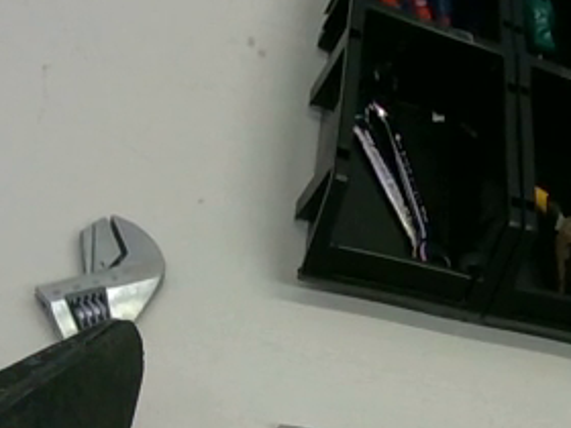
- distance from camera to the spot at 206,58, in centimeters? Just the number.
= 54.9
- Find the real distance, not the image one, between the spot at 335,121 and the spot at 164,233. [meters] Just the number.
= 0.119
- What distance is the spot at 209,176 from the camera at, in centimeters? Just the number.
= 50.4
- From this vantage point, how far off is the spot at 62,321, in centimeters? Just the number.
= 42.2
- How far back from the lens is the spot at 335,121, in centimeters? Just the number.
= 47.2
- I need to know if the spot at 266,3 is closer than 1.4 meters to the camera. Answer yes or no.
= Yes
